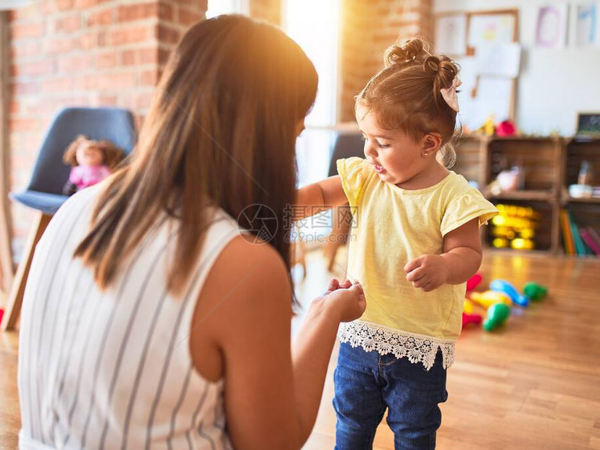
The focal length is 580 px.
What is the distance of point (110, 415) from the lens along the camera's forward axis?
56 centimetres

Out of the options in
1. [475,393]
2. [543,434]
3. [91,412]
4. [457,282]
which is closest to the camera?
[91,412]

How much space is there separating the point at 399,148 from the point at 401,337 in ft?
1.02

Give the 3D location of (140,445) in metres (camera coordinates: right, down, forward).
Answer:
(-0.15, 0.21, 0.56)

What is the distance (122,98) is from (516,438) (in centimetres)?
201

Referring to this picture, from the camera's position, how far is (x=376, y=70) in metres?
4.63

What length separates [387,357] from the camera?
38.2 inches

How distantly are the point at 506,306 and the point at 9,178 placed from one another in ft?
7.95

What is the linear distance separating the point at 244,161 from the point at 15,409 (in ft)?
3.75

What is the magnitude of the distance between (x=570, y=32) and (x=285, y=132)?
436cm

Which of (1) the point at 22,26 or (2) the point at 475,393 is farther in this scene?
(1) the point at 22,26

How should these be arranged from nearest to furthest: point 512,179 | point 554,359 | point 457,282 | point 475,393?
point 457,282, point 475,393, point 554,359, point 512,179

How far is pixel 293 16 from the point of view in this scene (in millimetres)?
3740

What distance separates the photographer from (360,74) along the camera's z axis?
4.67m

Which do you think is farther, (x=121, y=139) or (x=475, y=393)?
(x=121, y=139)

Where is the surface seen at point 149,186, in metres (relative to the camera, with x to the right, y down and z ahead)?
(-0.15, -0.04, 0.57)

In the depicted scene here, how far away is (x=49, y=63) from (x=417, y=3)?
9.39 feet

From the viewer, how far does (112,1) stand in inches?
98.1

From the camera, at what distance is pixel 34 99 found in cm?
279

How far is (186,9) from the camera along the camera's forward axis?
8.22 feet

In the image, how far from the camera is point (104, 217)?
0.58 metres

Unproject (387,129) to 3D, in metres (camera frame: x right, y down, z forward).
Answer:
(0.14, -0.16, 0.95)

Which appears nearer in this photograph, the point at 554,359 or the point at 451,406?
the point at 451,406
